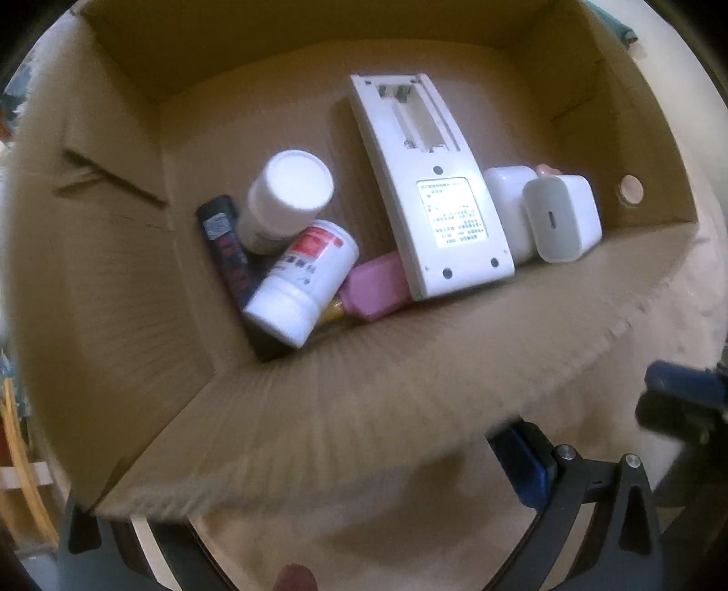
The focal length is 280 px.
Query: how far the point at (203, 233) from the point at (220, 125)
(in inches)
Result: A straight line from the point at (203, 233) to the point at (220, 125) would be 2.3 in long.
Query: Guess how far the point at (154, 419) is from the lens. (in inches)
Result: The point at (154, 419) is at a depth of 2.5 in.
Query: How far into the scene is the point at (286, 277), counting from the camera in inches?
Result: The camera sees the point at (286, 277) at a depth of 3.3 in.
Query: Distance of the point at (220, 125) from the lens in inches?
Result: The estimated depth of the point at (220, 125) from the camera is 4.0 in.
